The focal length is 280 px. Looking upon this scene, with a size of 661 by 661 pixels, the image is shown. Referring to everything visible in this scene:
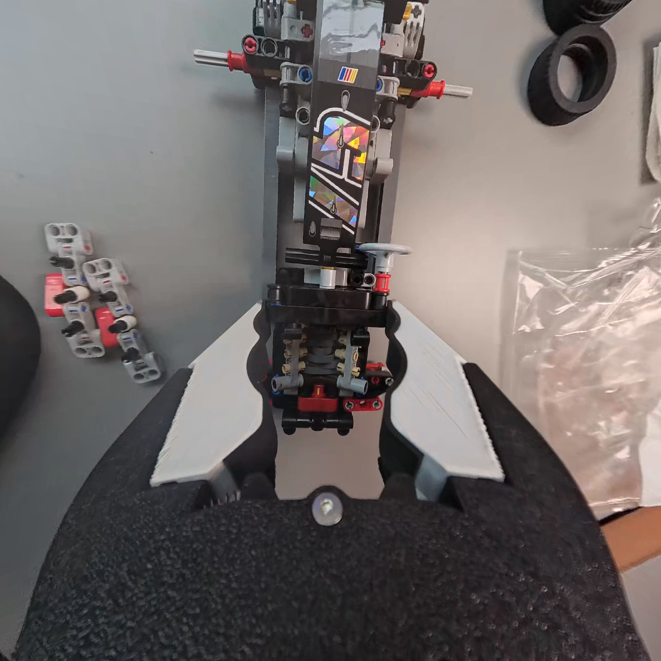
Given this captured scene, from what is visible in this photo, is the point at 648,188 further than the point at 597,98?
Yes

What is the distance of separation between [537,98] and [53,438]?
0.351 metres

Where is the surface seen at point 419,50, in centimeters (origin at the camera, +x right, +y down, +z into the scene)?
(4.0, -12.5, 12.4)

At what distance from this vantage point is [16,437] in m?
0.167

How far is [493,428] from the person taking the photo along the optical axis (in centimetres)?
7.2

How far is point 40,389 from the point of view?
16.3 cm

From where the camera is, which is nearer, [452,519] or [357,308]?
[452,519]

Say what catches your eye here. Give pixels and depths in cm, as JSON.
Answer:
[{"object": "grey bench", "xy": [143, 125], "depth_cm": 14.2}]

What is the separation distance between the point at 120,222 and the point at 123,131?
4.5cm

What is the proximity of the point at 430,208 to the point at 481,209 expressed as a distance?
3.4 centimetres

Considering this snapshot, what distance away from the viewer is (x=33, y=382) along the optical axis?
0.162 meters

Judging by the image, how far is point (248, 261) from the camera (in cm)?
16.4

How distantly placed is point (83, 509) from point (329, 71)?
15.2cm

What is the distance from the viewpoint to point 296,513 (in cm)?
5.1

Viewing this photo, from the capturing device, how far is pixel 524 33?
15.7cm

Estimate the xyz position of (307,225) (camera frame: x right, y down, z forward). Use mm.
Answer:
(-10, -46, 121)

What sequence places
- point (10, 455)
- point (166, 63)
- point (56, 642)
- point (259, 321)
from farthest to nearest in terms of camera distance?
point (10, 455) → point (166, 63) → point (259, 321) → point (56, 642)

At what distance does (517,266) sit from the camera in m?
0.187
